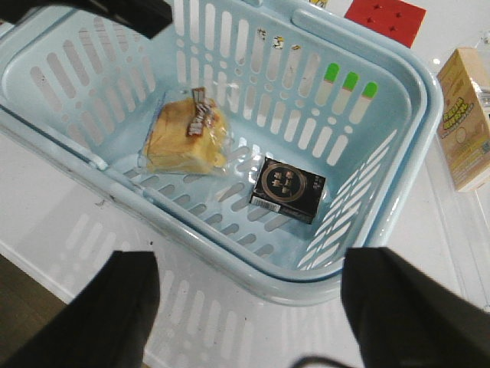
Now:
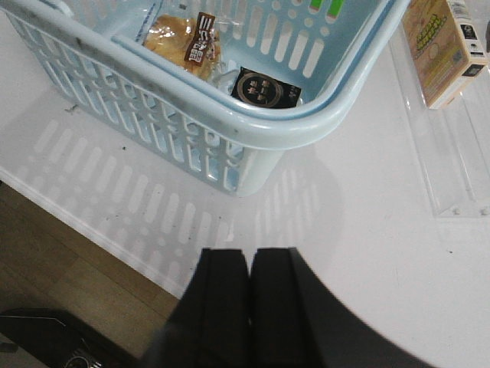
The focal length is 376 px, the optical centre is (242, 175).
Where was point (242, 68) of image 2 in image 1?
[266, 158]
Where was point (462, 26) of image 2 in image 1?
[489, 116]
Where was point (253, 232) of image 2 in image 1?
[279, 334]
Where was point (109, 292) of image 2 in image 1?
hidden
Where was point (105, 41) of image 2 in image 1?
[137, 198]
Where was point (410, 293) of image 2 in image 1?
out of view
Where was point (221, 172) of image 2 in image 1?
hidden
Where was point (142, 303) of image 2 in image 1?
hidden
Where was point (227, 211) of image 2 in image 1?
[253, 309]
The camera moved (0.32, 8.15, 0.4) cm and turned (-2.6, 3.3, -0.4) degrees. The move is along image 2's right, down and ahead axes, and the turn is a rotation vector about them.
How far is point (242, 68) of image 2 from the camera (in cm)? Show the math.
Same point in image 1: (266, 158)
Lens distortion: small
Corrected for the turn = (266, 158) rotated by (2.6, -3.3, 0.4) degrees = (245, 141)
Shift in y = 141 - 68 = 73 px
Pixels from centre = 141 - 175 = -34 px
Depth = (focal length × move down - pixels from centre × move ahead) / shift = (376 × 8.15 - (-34) × 0.4) / 73 = (3064.4 - (-13.6)) / 73 = 3078 / 73 = 42.2 cm
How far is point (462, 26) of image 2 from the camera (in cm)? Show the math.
Same point in image 1: (489, 116)
Lens distortion: small
Corrected for the turn = (489, 116) rotated by (2.6, -3.3, 0.4) degrees = (461, 102)
Shift in y = 102 - 26 = 76 px
Pixels from centre = 102 - 175 = -73 px
Depth = (focal length × move down - pixels from centre × move ahead) / shift = (376 × 8.15 - (-73) × 0.4) / 76 = (3064.4 - (-29.2)) / 76 = 3093.6 / 76 = 40.7 cm
